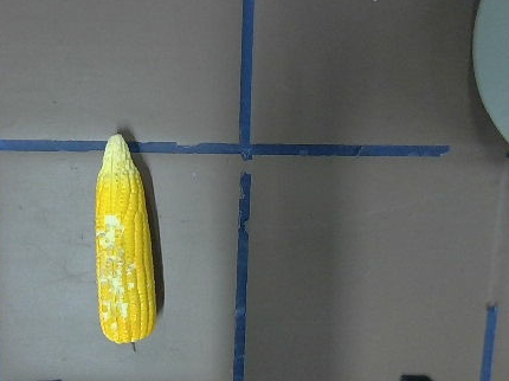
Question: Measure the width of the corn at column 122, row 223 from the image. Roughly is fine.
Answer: 5 cm

